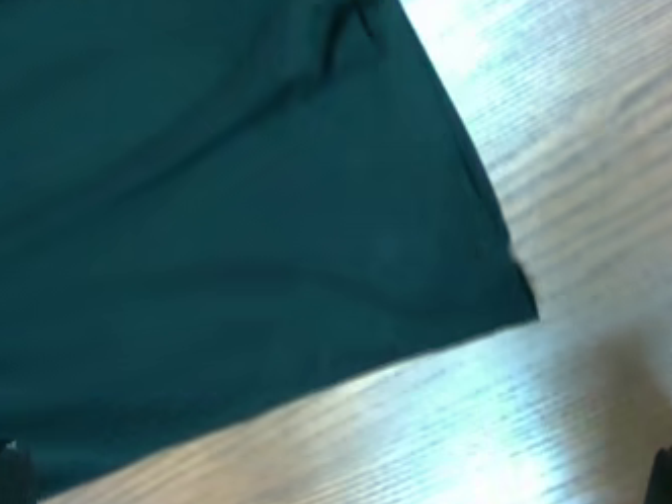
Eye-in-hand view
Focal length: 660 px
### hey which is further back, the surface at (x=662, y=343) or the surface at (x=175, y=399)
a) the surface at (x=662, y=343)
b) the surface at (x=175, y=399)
b) the surface at (x=175, y=399)

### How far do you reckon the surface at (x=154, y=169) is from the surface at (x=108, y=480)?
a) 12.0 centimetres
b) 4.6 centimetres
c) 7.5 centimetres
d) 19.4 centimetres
d) 19.4 centimetres

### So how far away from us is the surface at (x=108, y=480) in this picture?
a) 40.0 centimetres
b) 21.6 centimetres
a) 40.0 centimetres

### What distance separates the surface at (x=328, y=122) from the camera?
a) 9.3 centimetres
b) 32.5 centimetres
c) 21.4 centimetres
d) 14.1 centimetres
b) 32.5 centimetres

